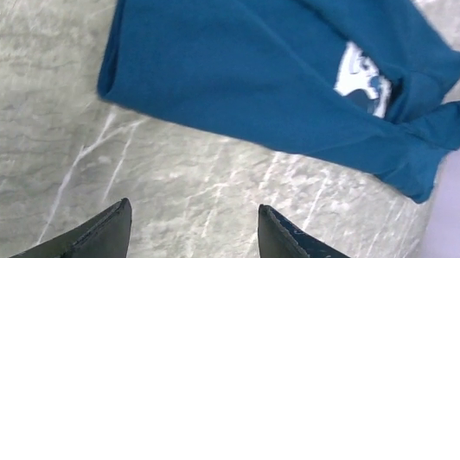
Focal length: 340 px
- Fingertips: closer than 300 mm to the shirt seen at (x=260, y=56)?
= yep
